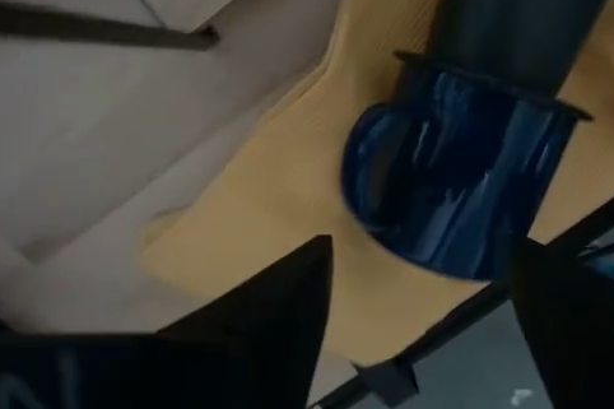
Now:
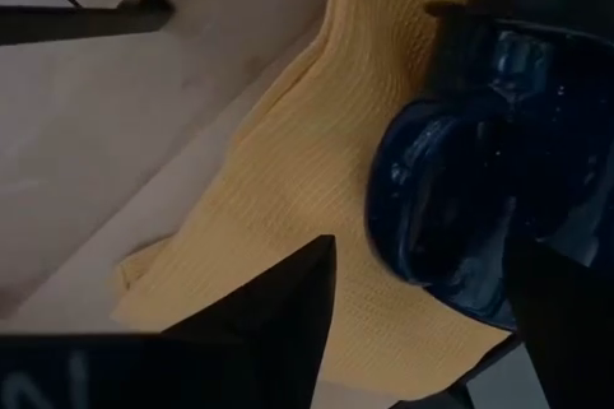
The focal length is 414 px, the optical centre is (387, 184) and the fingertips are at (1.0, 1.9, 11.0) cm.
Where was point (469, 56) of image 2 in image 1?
[418, 88]
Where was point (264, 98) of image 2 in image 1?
[275, 107]
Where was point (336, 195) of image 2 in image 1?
[320, 179]
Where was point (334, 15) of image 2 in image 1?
[332, 54]
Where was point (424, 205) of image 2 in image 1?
[382, 177]
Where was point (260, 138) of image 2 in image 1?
[270, 132]
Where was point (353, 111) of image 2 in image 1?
[338, 121]
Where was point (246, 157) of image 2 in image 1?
[255, 149]
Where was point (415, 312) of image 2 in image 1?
[382, 267]
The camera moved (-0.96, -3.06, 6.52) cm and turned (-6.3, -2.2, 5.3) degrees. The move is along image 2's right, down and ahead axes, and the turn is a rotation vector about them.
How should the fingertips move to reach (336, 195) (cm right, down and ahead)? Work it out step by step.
Match in image 1: (320, 179)
Lens distortion: small
Without the rotation = (320, 179) rotated by (6.3, 2.2, -5.3) degrees = (334, 139)
Shift in y = 139 - 195 = -56 px
Pixels from centre = 139 - 184 = -45 px
Depth = (focal length * move down - pixels from centre * move ahead) / shift = (414 * (-3.06) - (-45) * 6.52) / (-56) = (-1266.84 - (-293.4)) / (-56) = -973.44 / (-56) = 17.4 cm
Right of the camera = (x - centre x) * depth / focal length = (336 - 387) * 17.4 / 414 = -2.1 cm
Down from the camera = (y - centre y) * depth / focal length = (195 - 184) * 17.4 / 414 = 0.5 cm
From the fingertips = (right, down, depth) - fingertips = (-2.1, 0.5, 17.4) - (1.0, 1.9, 11.0) = (-3.1, -1.4, 6.4) cm
Between the fingers? no
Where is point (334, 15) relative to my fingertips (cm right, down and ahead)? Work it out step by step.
Match in image 1: (332, 54)
Lens distortion: small
Without the rotation = (332, 54) rotated by (6.3, 2.2, -5.3) degrees = (332, 8)
Shift in y = 8 - 15 = -7 px, too small to triangulate
Estimated depth: about 15.0 cm
Right of the camera = (x - centre x) * depth / focal length = (334 - 387) * 15.0 / 414 = -1.9 cm
Down from the camera = (y - centre y) * depth / focal length = (15 - 184) * 15.0 / 414 = -6.1 cm
From the fingertips = (right, down, depth) - fingertips = (-1.9, -6.1, 15.0) - (1.0, 1.9, 11.0) = (-2.9, -8.0, 4.0) cm
Between the fingers? no
